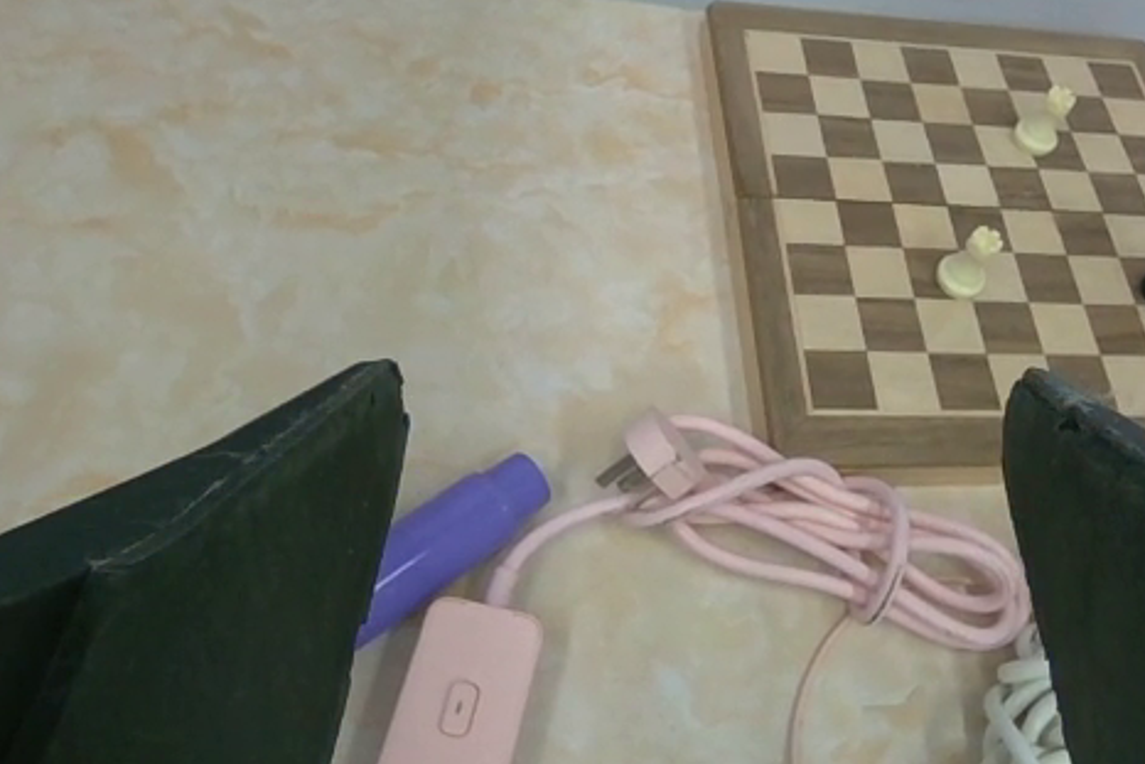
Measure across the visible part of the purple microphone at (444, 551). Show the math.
Actual span ≈ 3.0 cm
Endpoints: (414, 511), (461, 574)
Span in the image = √((461 - 414)² + (574 - 511)²) = 79 px
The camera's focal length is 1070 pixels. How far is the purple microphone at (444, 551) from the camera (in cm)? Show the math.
Distance = focal length · actual span / span in the image = 1070 · 3.0 / 79 = 40.6 cm
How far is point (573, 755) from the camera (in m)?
0.397
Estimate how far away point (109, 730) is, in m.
0.077
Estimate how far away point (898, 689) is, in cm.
43.4
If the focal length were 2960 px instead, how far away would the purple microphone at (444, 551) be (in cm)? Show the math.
Distance = focal length · actual span / span in the image = 2960 · 3.0 / 79 = 112.4 cm
